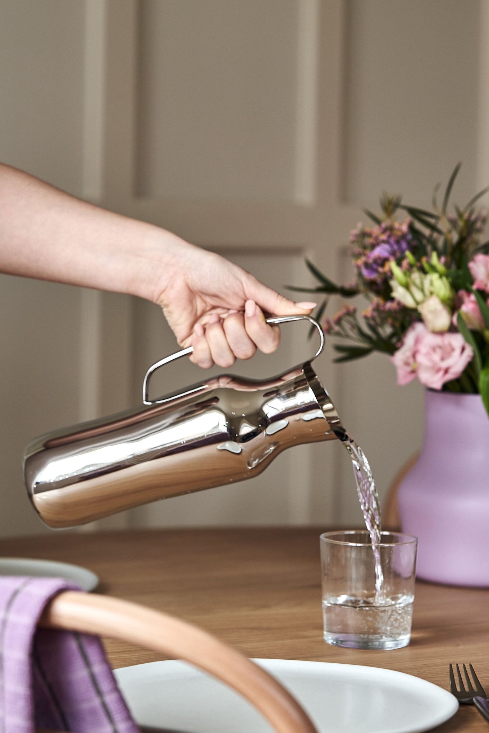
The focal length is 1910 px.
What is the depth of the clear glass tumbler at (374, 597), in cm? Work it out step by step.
Edge pixels: (365, 530), (365, 649)
True size ≈ 10.0 cm
Size in the image = 649 − 530 = 119 px
Distance from the camera = focal length × true size / size in the image = 1910 × 10.0 / 119 = 160.5 cm
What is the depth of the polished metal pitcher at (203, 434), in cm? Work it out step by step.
Edge pixels: (30, 499), (329, 396)
True size ≈ 26.2 cm
Size in the image = √((329 − 30)² + (499 − 396)²) = 316 px
Distance from the camera = focal length × true size / size in the image = 1910 × 26.2 / 316 = 158.4 cm
